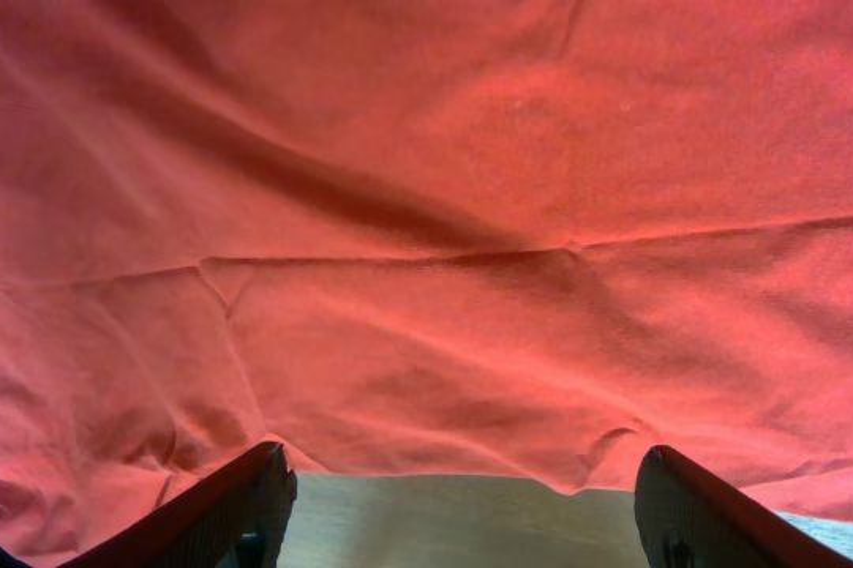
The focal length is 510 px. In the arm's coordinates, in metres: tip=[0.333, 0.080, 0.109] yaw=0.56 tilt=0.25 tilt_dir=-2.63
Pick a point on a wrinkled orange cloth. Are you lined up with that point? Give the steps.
Wrinkled orange cloth: at (490, 237)
Spot straight below the gripper: (540, 255)
Offset right in the image ≈ -0.020 m
Offset up in the image ≈ 0.006 m
Image right, in the arm's axes = (cos(yaw), sin(yaw)) = (cos(0.56), sin(0.56)) = (0.847, 0.531)
Image up, in the arm's axes = (-sin(yaw), cos(yaw)) = (-0.531, 0.847)
Move = offset right · image right + offset up · image up = -0.020 · (0.847, 0.531) + 0.006 · (-0.531, 0.847) = (-0.020, -0.006) m
Goal = tip + move = (0.333, 0.080) + (-0.020, -0.006) = (0.313, 0.074) m
Distance to move = √((-0.020)² + (-0.006)²) = 0.021 m
Lined up (within 0.02 m)? 0.021 ≥ 0.02, so no
